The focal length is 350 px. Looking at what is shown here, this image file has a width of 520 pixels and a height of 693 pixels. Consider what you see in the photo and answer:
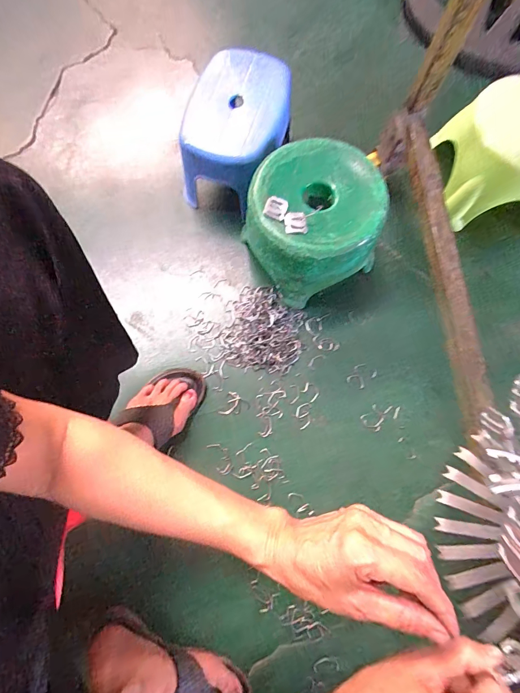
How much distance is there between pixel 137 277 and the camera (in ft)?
2.19

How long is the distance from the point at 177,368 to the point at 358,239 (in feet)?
1.18

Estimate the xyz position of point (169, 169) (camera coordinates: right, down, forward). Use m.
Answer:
(-0.190, -0.372, 0.740)

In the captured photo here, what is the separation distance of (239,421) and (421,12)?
129.8 centimetres

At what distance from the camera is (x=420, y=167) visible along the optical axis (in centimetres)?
56.9

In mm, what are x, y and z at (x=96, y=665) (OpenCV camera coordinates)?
(-200, 389, 430)

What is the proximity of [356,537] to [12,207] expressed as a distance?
372mm

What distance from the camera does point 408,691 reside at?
0.23 metres

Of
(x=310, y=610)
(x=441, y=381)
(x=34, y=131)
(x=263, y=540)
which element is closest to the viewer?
(x=263, y=540)

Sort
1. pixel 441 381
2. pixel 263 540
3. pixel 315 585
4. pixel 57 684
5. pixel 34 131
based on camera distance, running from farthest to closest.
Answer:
pixel 34 131
pixel 441 381
pixel 57 684
pixel 263 540
pixel 315 585

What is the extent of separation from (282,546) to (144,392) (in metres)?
0.39

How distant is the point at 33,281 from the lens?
32.1 cm

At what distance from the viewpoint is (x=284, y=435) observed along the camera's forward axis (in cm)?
59.5

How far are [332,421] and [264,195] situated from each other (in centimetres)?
38.3

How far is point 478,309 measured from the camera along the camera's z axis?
0.68m

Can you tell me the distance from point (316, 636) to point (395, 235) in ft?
2.26

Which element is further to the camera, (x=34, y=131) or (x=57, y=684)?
(x=34, y=131)

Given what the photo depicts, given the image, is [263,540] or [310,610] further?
[310,610]

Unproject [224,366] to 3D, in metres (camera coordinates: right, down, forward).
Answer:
(-0.063, 0.034, 0.621)

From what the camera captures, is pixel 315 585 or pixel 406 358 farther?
pixel 406 358

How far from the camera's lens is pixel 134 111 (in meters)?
0.79

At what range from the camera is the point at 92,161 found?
0.73m

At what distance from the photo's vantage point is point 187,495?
28.7cm
